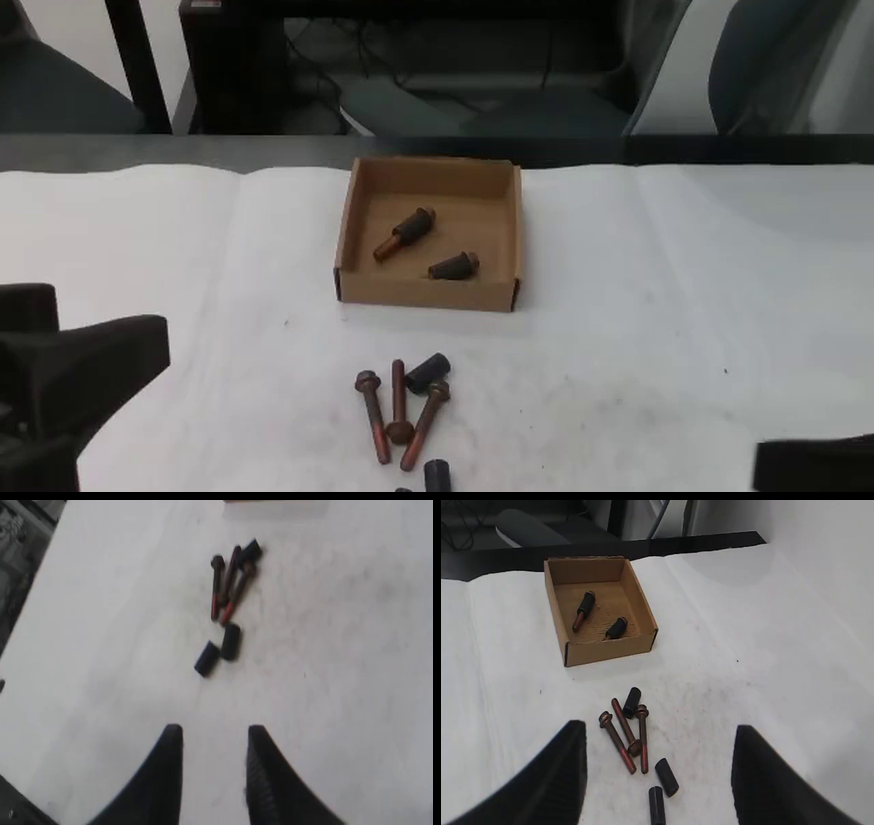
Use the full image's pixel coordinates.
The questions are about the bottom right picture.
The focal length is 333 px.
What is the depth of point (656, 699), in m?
0.437
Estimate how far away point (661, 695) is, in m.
0.442
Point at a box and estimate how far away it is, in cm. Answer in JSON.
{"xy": [600, 650], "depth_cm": 43.4}
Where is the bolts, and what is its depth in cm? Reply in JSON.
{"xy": [625, 731], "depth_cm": 38.7}
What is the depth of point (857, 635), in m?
0.626
